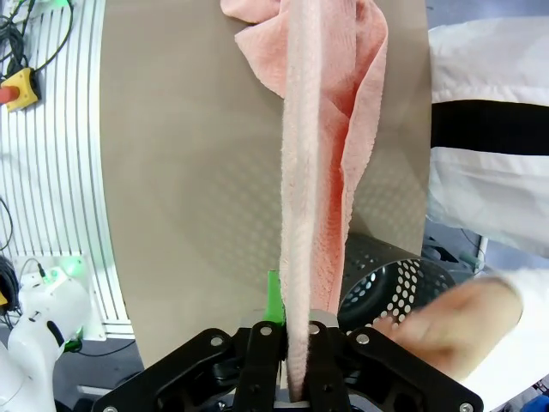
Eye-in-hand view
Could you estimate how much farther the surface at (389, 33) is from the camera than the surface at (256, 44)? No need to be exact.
The front-to-back separation from the surface at (256, 44) back to the surface at (389, 33) is 8 cm.
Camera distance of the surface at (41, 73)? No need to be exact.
The surface at (41, 73) lies at roughly 51 cm from the camera.
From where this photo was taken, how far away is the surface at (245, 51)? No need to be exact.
Relative to the camera, the surface at (245, 51) sits at a depth of 41 cm.
